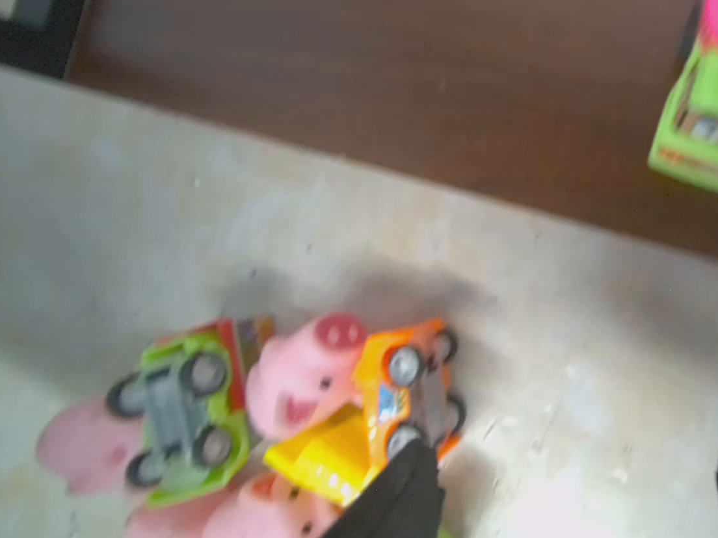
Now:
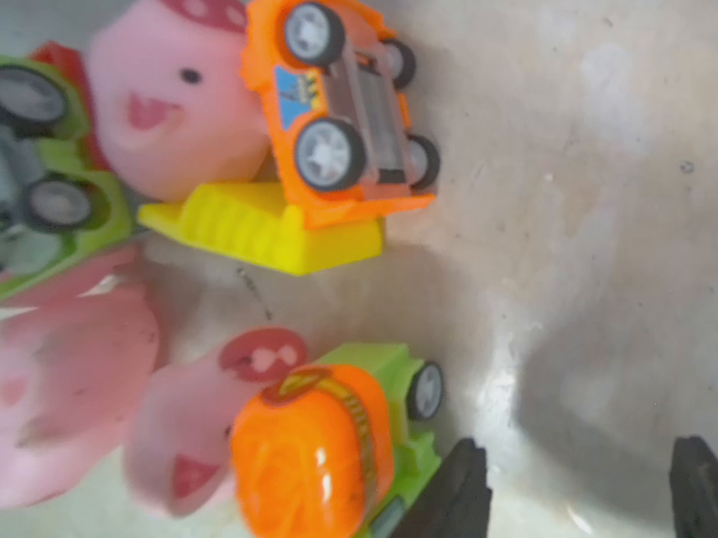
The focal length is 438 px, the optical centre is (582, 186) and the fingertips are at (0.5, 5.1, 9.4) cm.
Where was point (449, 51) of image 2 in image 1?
[481, 342]
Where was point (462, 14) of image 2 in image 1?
[492, 320]
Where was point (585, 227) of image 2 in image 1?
[560, 475]
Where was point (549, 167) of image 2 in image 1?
[539, 431]
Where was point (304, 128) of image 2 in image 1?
[394, 429]
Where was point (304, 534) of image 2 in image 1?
out of view
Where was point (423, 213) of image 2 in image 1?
[451, 451]
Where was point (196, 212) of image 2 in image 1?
[307, 462]
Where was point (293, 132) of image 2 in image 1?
[386, 429]
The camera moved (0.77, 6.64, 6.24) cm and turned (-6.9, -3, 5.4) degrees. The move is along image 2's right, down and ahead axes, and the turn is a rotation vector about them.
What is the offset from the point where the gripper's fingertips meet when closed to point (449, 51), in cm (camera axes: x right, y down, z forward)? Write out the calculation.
In image 1: (481, 342)
Lens distortion: small, but non-square pixels can throw off triangulation
Estimated depth ≈ 10.4 cm
Right of the camera ≈ -3.2 cm
Down from the camera ≈ -3.0 cm
From the fingertips = (right, down, depth) - fingertips = (-3.2, -3.0, 10.4) - (0.5, 5.1, 9.4) = (-3.7, -8.1, 1.0) cm
Between the fingers? no
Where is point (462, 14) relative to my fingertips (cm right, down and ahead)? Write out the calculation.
In image 1: (492, 320)
Lens distortion: small, but non-square pixels can throw off triangulation
Estimated depth ≈ 10.3 cm
Right of the camera ≈ -2.8 cm
Down from the camera ≈ -3.8 cm
From the fingertips = (right, down, depth) - fingertips = (-2.8, -3.8, 10.3) - (0.5, 5.1, 9.4) = (-3.3, -8.9, 0.9) cm
Between the fingers? no
